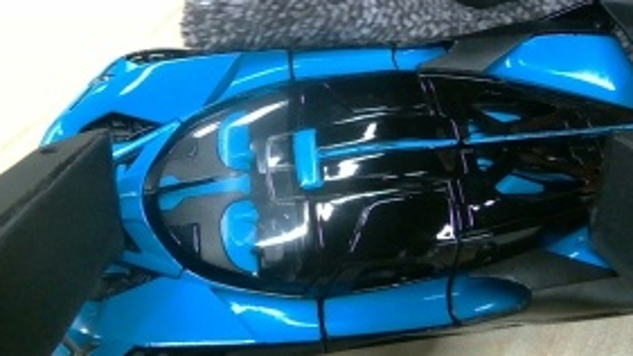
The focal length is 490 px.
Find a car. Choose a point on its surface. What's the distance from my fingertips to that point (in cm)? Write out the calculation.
Where the fingertips would meet: at (350, 145), depth ~ 11.2 cm
Car: at (361, 183), depth ~ 8.5 cm
Forward = object depth - fingertip depth = 8.5 - 11.2 = -2.7 cm
Right of the fingertips ~ -0.1 cm
Down from the fingertips ~ 0.5 cm
Straight-line distance = sqrt(forward**2 + right**2 + down**2) = sqrt((-2.7)**2 + (-0.1)**2 + 0.5**2) = 2.7 cm
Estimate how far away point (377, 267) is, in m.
0.085
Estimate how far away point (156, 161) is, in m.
0.096
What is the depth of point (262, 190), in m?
0.091
